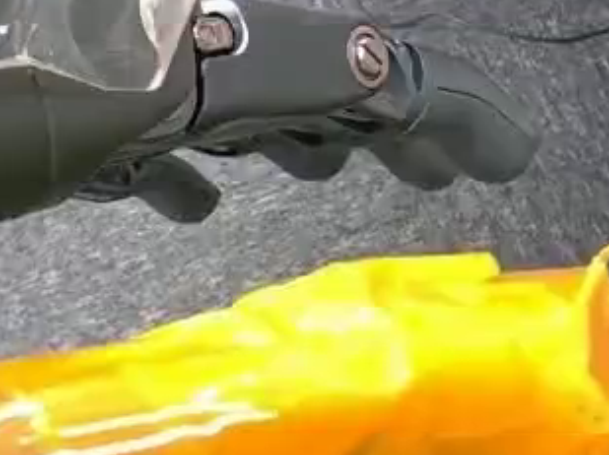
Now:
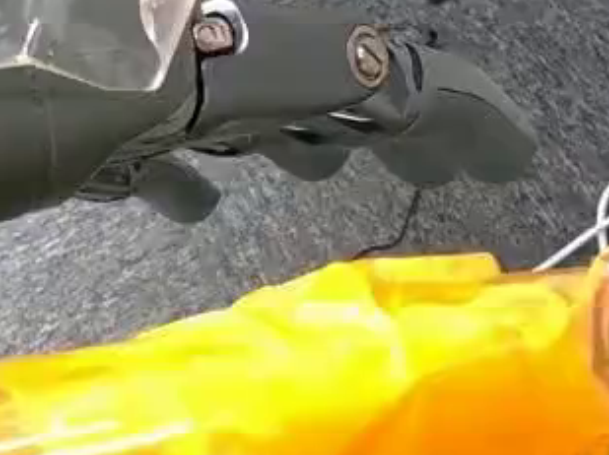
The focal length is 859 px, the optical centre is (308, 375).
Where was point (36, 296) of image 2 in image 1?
[246, 249]
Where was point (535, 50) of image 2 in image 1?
out of view
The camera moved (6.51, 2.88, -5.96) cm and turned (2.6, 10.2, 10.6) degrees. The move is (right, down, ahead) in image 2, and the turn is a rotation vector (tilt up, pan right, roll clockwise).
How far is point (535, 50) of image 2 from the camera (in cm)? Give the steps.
In image 1: out of view, so can't triangulate
Depth ~ 105.3 cm
